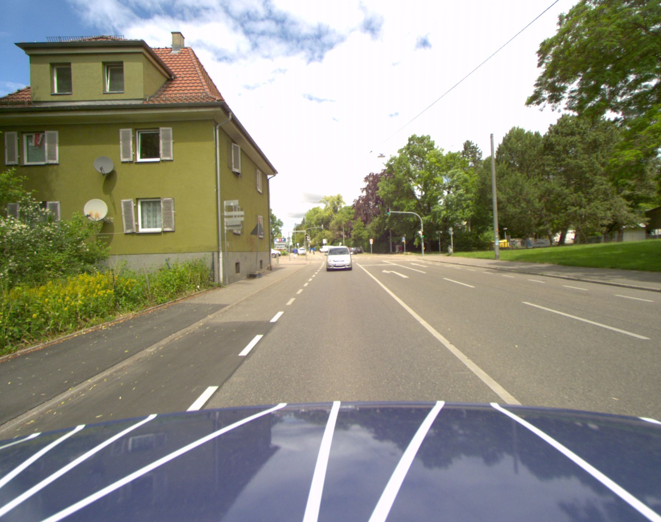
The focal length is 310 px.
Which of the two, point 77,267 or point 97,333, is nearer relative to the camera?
point 97,333

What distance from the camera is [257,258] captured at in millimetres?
15981

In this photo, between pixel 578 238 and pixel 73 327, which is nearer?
pixel 73 327

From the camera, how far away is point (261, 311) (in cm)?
836

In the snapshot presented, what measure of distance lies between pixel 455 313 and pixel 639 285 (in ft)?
26.7

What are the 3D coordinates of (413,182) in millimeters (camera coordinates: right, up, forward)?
(14167, 13319, 50993)

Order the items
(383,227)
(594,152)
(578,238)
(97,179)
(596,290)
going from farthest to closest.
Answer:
1. (383,227)
2. (578,238)
3. (594,152)
4. (97,179)
5. (596,290)

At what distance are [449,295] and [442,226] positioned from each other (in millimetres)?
43267

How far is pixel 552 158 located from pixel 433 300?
1431 inches

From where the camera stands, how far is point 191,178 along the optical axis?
11.8 m

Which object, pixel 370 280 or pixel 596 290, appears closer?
pixel 596 290

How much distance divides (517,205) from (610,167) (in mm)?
29479

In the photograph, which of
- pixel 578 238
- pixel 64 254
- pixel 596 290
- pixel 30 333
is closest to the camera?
pixel 30 333

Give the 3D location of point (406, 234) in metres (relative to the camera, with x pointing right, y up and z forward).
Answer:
(12.68, 4.49, 50.46)

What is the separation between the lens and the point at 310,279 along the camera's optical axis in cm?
1628

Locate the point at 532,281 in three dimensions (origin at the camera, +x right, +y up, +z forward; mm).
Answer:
(8502, -852, 12707)

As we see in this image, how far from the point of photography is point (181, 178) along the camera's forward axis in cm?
1181

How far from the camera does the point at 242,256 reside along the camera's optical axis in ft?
48.8

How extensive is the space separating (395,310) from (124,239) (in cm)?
1061

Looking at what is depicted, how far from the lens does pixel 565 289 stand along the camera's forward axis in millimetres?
10497

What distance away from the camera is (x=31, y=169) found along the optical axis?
39.2 feet

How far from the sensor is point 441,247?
47.5 metres

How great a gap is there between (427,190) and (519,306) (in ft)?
134
